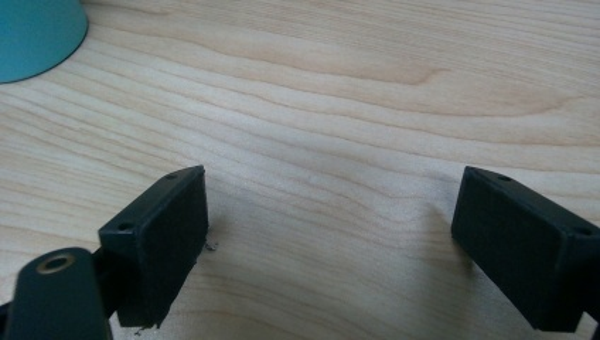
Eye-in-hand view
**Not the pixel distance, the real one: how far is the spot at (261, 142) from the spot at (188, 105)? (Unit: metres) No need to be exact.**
0.04

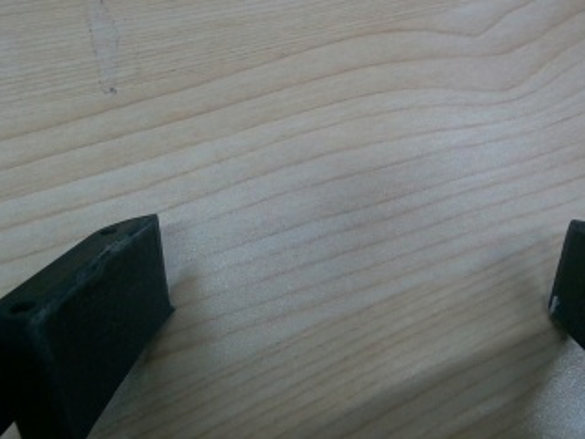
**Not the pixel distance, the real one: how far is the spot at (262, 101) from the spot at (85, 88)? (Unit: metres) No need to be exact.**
0.06

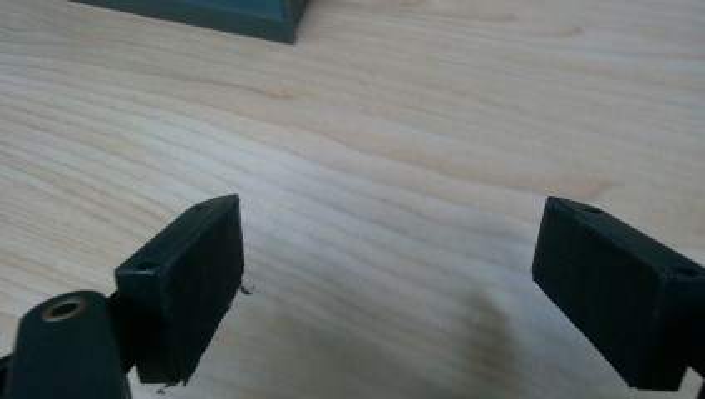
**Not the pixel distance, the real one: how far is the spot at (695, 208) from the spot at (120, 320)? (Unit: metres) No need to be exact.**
0.18

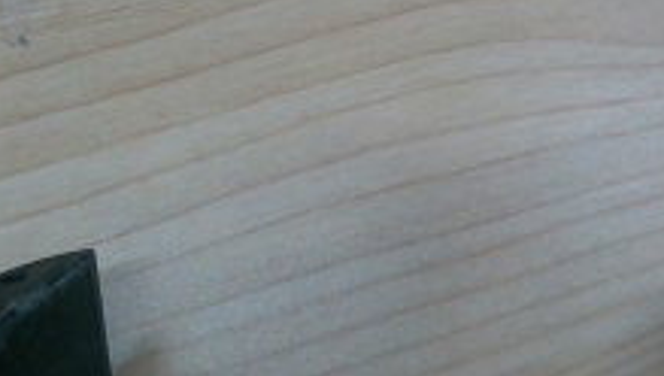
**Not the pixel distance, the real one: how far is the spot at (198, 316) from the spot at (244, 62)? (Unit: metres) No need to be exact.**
0.05

